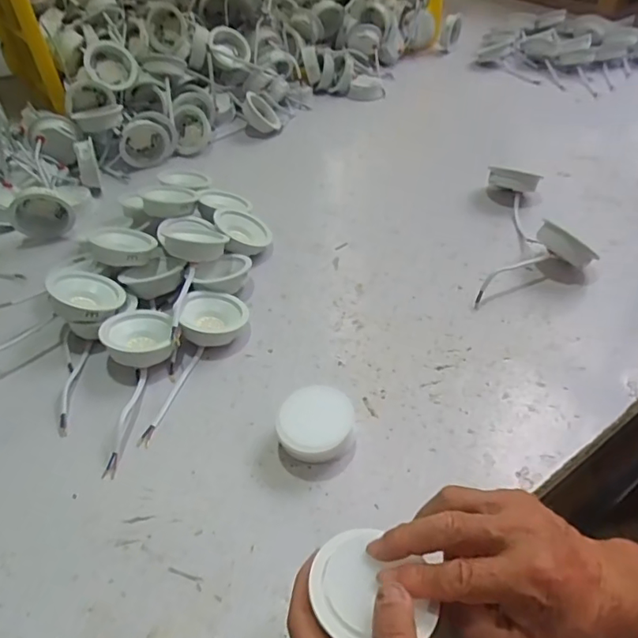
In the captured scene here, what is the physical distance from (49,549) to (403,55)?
107.0cm

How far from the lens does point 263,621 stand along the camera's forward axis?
1.127ft

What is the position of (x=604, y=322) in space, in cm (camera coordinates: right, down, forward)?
(28.6, 0.4, 53.0)

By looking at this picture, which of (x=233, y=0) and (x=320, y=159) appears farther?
(x=233, y=0)

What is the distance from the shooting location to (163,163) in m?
0.80

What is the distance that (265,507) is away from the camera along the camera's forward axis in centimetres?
40.0

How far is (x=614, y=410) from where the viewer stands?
454 mm

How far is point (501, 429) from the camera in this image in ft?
1.45

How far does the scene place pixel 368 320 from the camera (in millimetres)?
543

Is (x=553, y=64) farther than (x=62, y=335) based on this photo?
Yes

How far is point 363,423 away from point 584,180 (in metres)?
0.51

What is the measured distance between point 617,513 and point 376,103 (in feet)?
3.02

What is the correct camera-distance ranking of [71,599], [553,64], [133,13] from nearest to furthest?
[71,599] < [133,13] < [553,64]

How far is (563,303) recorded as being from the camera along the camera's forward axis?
1.814ft

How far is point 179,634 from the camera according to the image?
0.34 m

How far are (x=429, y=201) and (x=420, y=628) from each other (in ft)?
1.87

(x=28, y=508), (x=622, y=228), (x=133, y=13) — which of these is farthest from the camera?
(x=133, y=13)

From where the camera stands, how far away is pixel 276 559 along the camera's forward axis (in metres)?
0.37

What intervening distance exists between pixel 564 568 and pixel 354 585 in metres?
0.11

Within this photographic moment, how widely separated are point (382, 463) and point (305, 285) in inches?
9.18

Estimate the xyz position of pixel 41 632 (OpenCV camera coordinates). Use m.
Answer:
(-0.180, 0.203, 0.344)

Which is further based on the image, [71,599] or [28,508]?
[28,508]

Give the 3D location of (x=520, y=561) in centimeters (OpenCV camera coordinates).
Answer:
(10.4, 12.5, 27.2)
